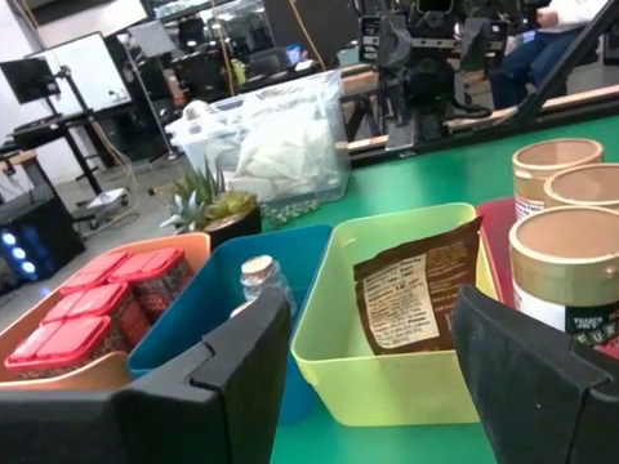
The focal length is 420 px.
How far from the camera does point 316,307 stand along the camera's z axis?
0.335 metres

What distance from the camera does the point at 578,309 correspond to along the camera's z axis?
206 mm

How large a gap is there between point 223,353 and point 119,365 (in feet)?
0.946

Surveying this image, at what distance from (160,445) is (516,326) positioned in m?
0.065

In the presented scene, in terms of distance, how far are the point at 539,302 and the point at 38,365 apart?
0.348 meters

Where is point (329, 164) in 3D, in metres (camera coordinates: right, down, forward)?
(0.035, -0.116, 0.721)

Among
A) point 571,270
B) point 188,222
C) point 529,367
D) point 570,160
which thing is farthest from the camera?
point 188,222

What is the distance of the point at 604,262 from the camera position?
0.190 meters

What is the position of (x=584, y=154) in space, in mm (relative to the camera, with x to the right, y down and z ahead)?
(214, -61, 312)

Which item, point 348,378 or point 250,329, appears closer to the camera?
point 250,329

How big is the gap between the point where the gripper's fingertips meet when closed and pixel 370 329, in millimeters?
167

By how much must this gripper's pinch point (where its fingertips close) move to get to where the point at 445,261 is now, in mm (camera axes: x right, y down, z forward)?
(72, -2, 155)

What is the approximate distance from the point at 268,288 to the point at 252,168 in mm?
357

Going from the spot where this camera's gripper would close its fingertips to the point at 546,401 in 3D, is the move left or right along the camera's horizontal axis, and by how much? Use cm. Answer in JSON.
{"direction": "right", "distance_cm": 2.2}

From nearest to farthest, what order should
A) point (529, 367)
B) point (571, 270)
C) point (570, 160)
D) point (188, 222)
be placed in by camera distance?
1. point (529, 367)
2. point (571, 270)
3. point (570, 160)
4. point (188, 222)

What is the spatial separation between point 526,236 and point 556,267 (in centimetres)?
3.2

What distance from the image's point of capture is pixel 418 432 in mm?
281

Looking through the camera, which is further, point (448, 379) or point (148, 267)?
point (148, 267)

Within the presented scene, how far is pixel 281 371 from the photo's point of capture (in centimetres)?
9.1

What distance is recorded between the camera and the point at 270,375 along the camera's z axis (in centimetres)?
8.1

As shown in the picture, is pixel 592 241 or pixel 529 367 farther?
pixel 592 241

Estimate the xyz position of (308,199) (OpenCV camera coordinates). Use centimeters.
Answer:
(0.0, -5.9, 75.5)

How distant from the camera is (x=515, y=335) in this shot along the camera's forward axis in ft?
0.242

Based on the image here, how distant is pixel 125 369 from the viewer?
32.0cm

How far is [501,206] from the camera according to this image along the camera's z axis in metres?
0.399

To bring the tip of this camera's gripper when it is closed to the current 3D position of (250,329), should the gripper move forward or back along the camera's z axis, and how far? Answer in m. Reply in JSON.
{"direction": "back", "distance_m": 0.030}

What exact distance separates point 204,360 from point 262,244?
1.321 feet
